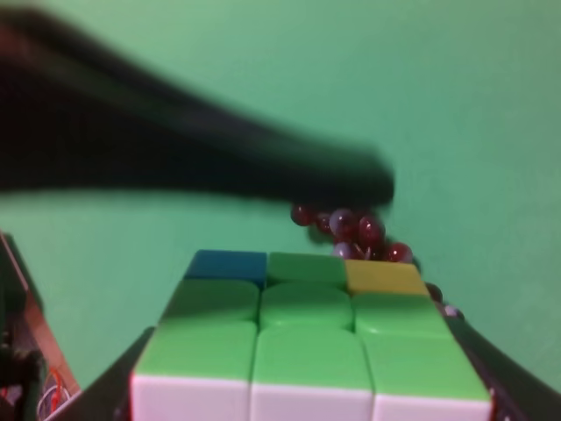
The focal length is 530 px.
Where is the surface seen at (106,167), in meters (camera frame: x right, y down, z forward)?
(-0.150, -0.041, 0.463)

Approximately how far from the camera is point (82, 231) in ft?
1.517

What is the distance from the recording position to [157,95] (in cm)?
45.4

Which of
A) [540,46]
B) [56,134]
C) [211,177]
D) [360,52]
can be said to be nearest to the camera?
[540,46]

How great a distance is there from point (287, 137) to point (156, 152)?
11.9 cm

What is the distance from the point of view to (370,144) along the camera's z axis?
0.375 meters

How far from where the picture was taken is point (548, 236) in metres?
0.323

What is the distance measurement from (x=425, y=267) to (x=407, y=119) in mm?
103

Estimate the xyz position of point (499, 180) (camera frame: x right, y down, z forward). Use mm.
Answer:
(140, -21, 339)

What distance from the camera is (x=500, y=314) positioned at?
12.88 inches

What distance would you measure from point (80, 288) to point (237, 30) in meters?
0.254

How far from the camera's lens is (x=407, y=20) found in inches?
14.86

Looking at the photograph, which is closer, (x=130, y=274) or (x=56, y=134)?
(x=130, y=274)

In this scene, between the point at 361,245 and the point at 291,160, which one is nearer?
the point at 361,245

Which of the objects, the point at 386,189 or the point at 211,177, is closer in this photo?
the point at 386,189

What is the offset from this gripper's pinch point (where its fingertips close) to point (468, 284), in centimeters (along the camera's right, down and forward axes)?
(11.6, 1.4, 21.7)

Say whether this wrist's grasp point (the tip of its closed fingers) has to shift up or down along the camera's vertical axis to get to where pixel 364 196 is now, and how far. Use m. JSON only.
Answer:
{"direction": "up", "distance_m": 0.043}

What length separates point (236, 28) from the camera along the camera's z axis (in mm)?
433

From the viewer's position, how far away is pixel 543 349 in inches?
3.83

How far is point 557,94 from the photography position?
33.3 centimetres

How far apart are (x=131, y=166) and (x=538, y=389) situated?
0.400 meters

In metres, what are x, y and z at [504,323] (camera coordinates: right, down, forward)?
(0.047, 0.023, 0.111)

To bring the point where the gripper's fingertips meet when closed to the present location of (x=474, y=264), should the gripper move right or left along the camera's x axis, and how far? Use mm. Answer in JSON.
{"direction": "right", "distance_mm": 120}

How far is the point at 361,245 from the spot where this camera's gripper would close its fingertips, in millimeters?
229

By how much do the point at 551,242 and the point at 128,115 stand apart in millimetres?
343

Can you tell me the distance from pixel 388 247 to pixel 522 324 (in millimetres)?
237

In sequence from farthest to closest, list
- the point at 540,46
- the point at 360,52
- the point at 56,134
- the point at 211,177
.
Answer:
the point at 56,134
the point at 211,177
the point at 360,52
the point at 540,46
